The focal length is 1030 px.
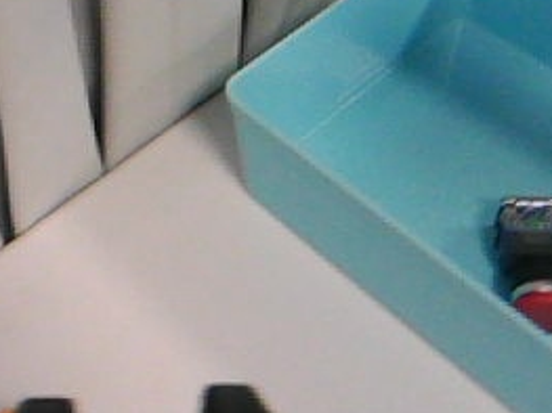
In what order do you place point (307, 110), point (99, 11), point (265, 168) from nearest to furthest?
1. point (99, 11)
2. point (265, 168)
3. point (307, 110)

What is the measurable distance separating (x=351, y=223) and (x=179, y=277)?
0.12 m

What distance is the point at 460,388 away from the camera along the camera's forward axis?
59.9 centimetres

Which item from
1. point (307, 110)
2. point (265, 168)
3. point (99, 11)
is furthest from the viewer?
point (307, 110)

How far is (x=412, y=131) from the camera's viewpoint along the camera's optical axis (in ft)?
2.30

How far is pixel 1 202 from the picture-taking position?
2.069ft

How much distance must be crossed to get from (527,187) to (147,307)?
0.25 metres

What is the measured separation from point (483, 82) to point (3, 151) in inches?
13.16

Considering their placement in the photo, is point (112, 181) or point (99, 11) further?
point (112, 181)

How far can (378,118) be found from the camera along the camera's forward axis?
70.6 cm

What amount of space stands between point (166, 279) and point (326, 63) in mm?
170

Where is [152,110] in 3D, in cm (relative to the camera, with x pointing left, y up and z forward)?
(8.1, 6.3, 66.7)

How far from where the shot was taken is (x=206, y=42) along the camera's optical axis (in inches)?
25.76

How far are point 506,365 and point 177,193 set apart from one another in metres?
0.24

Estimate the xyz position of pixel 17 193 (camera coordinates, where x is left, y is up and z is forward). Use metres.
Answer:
(0.158, 0.008, 0.617)

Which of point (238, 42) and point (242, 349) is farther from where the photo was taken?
point (238, 42)

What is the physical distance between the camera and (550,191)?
0.68m

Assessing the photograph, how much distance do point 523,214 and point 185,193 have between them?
0.21 m

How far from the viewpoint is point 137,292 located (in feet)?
2.08

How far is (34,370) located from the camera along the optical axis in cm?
60.5

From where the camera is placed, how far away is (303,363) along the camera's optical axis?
60.9cm

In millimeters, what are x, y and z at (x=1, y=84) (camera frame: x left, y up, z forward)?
(141, 62, 515)

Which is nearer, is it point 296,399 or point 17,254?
point 296,399
